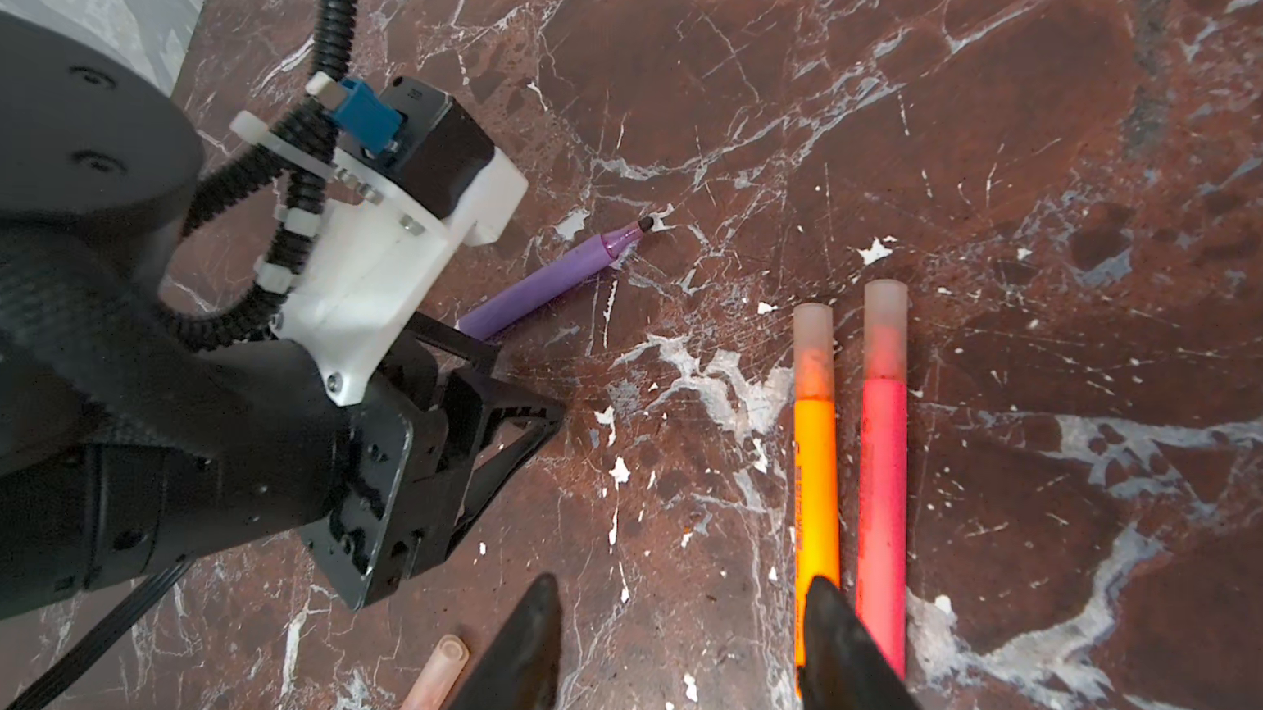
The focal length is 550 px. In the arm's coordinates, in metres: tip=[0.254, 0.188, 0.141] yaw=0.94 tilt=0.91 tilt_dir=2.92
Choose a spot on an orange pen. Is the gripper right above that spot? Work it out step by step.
Orange pen: at (815, 469)
Where the gripper would land: (821, 544)
Error right in the picture: about 0.000 m
Error up in the picture: about 0.024 m
Picture right, in the arm's axes = (cos(yaw), sin(yaw)) = (cos(0.94), sin(0.94)) = (0.590, 0.808)
Picture up, in the arm's axes = (-sin(yaw), cos(yaw)) = (-0.808, 0.590)
Move = error right * picture right + error up * picture up = 0.000 * (0.590, 0.808) + 0.024 * (-0.808, 0.590) = (-0.019, 0.014) m
Target = tip + move = (0.254, 0.188) + (-0.019, 0.014) = (0.235, 0.202) m
Length of the move = sqrt((-0.019)^2 + 0.014^2) = 0.024 m
Lined up (within 0.02 m)? 0.024 >= 0.02, so no
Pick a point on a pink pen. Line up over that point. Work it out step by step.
Pink pen: at (883, 469)
Where the gripper would land: (821, 544)
Error right in the picture: about 0.024 m
Error up in the picture: about 0.024 m
Picture right, in the arm's axes = (cos(yaw), sin(yaw)) = (cos(0.94), sin(0.94)) = (0.590, 0.808)
Picture up, in the arm's axes = (-sin(yaw), cos(yaw)) = (-0.808, 0.590)
Move = error right * picture right + error up * picture up = 0.024 * (0.590, 0.808) + 0.024 * (-0.808, 0.590) = (-0.005, 0.034) m
Target = tip + move = (0.254, 0.188) + (-0.005, 0.034) = (0.249, 0.222) m
Length of the move = sqrt((-0.005)^2 + 0.034^2) = 0.034 m
Already lined up (within 0.02 m)? 0.034 >= 0.02, so no
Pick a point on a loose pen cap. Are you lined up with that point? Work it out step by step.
Loose pen cap: at (431, 682)
Where the gripper would land: (821, 544)
Error right in the picture: about -0.180 m
Error up in the picture: about -0.057 m
Picture right, in the arm's axes = (cos(yaw), sin(yaw)) = (cos(0.94), sin(0.94)) = (0.590, 0.808)
Picture up, in the arm's axes = (-sin(yaw), cos(yaw)) = (-0.808, 0.590)
Move = error right * picture right + error up * picture up = -0.180 * (0.590, 0.808) + (-0.057) * (-0.808, 0.590) = (-0.060, -0.179) m
Target = tip + move = (0.254, 0.188) + (-0.060, -0.179) = (0.194, 0.009) m
Length of the move = sqrt((-0.060)^2 + (-0.179)^2) = 0.189 m
Lined up (within 0.02 m)? 0.189 >= 0.02, so no
